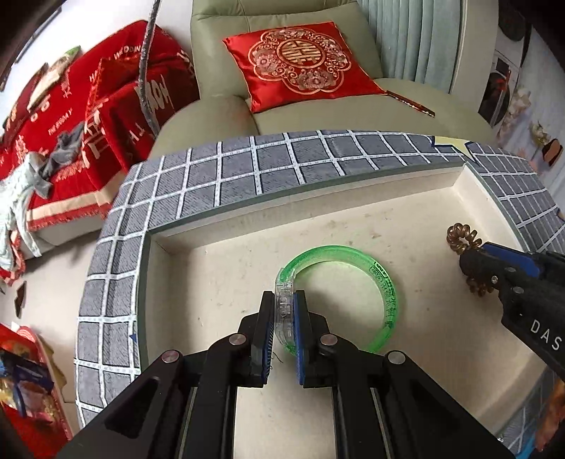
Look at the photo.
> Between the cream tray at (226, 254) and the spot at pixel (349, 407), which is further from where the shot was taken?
cream tray at (226, 254)
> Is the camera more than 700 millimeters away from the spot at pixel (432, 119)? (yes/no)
no
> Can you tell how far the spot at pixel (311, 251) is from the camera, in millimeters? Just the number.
143
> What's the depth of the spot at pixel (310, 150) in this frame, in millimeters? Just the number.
222
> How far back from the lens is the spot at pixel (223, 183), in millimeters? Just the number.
206
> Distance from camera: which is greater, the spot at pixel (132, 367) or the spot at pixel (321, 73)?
spot at pixel (321, 73)
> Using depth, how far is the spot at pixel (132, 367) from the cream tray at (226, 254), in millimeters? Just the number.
120
